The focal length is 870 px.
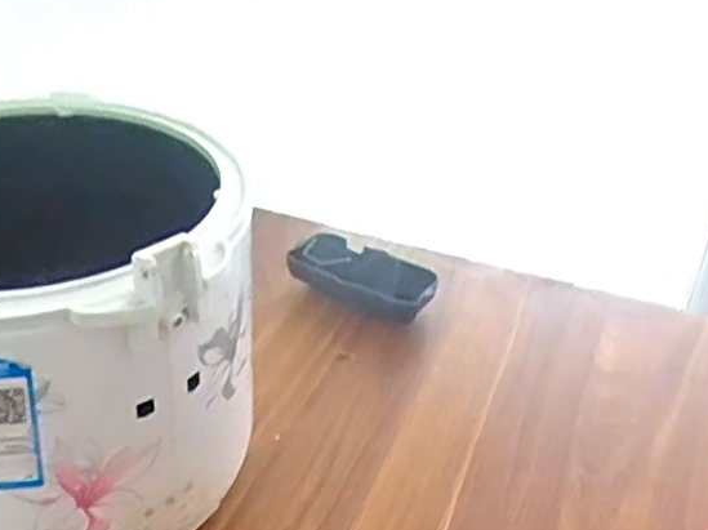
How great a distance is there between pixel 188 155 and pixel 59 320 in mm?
150

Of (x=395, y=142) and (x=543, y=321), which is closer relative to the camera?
(x=543, y=321)

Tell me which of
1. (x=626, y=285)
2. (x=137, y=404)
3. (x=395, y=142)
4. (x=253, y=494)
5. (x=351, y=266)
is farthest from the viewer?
(x=626, y=285)

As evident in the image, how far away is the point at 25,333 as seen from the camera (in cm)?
31.4

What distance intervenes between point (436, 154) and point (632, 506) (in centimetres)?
106.3

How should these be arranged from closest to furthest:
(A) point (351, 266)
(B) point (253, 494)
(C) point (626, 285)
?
(B) point (253, 494), (A) point (351, 266), (C) point (626, 285)

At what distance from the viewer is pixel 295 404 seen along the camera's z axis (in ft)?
1.77

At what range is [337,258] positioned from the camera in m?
0.66

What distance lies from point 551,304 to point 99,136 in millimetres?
354

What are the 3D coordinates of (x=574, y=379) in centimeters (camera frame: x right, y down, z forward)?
(14.8, 7.7, 58.1)

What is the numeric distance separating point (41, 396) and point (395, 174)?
4.374ft

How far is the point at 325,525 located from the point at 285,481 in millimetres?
40

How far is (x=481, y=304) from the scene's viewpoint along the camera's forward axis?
25.58 inches

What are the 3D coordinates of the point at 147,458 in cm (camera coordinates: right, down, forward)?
(-8.9, 8.3, 37.2)

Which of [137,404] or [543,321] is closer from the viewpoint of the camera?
[137,404]

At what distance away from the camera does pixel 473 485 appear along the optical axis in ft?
1.59

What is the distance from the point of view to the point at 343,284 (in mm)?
639

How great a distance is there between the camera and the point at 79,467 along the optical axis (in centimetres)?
35.4

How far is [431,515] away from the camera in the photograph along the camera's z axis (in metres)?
0.47

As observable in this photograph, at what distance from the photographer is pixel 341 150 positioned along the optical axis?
5.370ft

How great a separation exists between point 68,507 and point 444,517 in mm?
199

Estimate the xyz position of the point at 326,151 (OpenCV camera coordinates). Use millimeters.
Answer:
(-52, -220, 1682)
